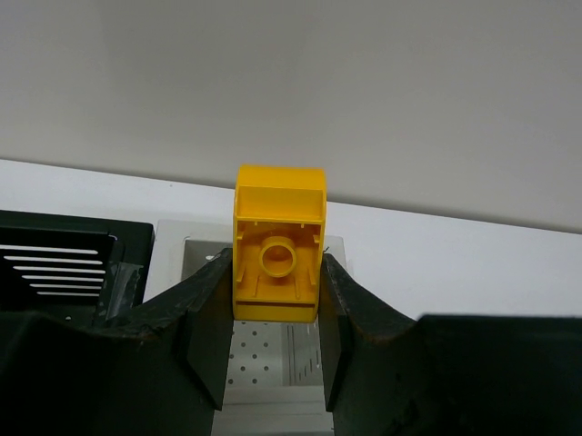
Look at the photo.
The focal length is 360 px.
- What depth does the camera see the spot at pixel [530, 54] at (centimeters)?
- About 26.1 cm.
- Is the held brick at [278, 254] nearer than 20 cm to the camera or not?
- Yes.
- Which is further off, the spot at pixel [536, 162] or the spot at pixel [118, 81]?
- The spot at pixel [536, 162].
